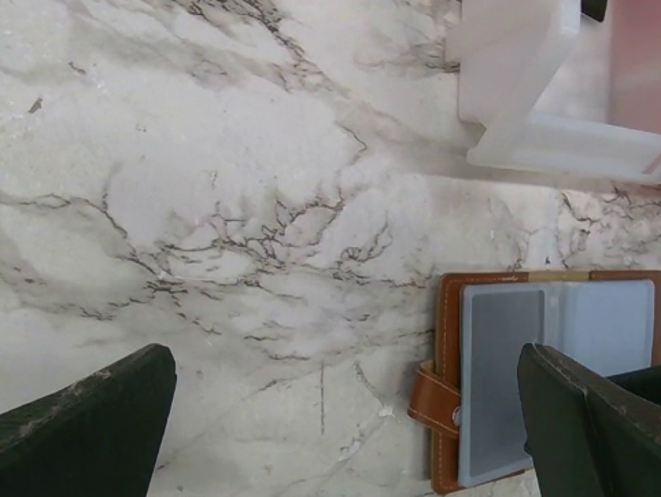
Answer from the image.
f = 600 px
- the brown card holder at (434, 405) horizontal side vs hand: right
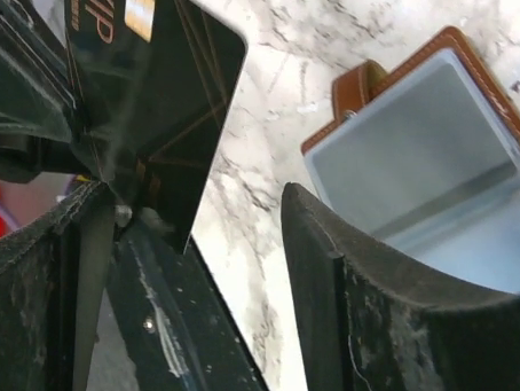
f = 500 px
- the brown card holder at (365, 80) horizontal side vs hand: right
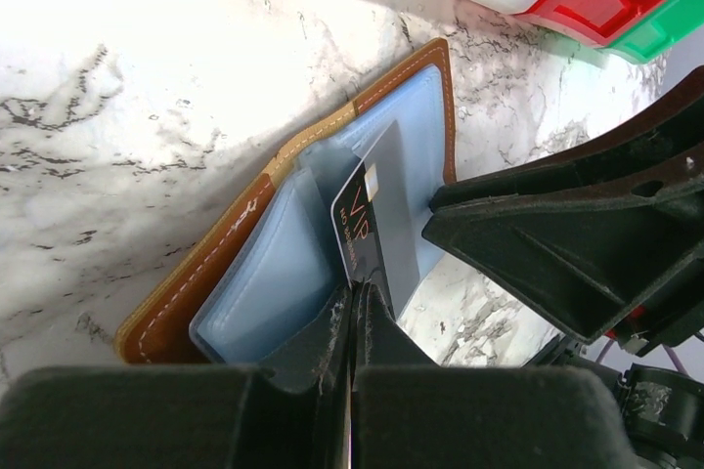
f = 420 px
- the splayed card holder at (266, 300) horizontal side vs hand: left
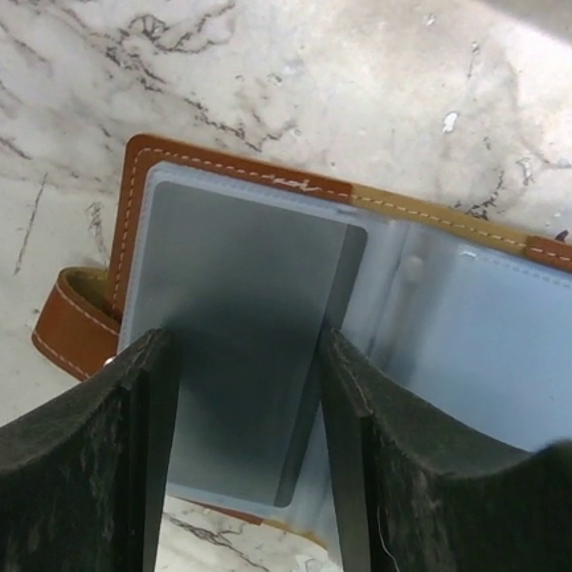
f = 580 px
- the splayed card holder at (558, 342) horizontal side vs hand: right
